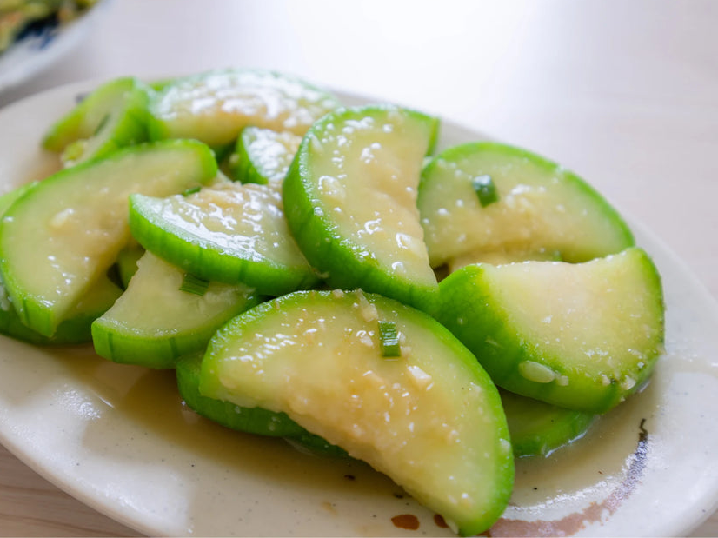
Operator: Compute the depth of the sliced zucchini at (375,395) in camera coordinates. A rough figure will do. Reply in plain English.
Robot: The sliced zucchini at (375,395) sits about 219 mm away.
